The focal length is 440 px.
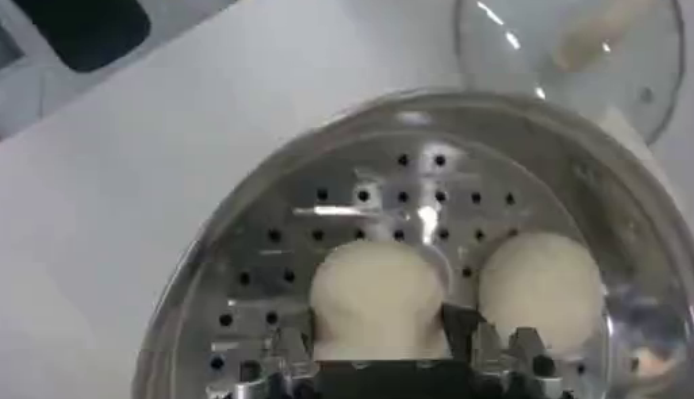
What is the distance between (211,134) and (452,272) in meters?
0.237

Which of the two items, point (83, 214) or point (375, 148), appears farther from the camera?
point (83, 214)

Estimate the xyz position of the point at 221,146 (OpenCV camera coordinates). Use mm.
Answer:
(-109, -45, 387)

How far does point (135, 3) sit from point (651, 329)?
35.77 inches

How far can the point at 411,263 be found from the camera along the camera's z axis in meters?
0.206

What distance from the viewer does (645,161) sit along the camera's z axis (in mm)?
487

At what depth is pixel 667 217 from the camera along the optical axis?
222mm

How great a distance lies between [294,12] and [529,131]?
265mm

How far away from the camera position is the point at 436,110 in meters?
0.217

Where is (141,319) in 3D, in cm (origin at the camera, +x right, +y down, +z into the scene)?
(-16.9, 9.9, 36.3)

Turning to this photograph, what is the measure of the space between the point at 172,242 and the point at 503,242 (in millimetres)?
264

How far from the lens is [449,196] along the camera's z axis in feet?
0.900

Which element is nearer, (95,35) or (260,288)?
(260,288)

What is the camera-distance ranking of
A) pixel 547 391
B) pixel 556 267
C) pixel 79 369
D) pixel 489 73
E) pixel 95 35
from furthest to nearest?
pixel 95 35 > pixel 489 73 > pixel 79 369 > pixel 556 267 > pixel 547 391

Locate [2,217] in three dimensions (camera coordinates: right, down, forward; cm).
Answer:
(-26.8, 1.4, 34.6)

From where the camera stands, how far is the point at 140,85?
37.6 centimetres

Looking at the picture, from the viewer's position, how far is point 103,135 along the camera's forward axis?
14.42 inches

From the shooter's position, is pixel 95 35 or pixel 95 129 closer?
pixel 95 129

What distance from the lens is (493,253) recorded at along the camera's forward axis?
278mm

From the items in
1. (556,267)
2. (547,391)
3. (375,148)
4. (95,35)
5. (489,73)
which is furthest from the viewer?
(95,35)

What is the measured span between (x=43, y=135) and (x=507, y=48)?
43.3 centimetres

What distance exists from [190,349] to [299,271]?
71mm

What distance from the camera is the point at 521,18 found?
1.516 feet
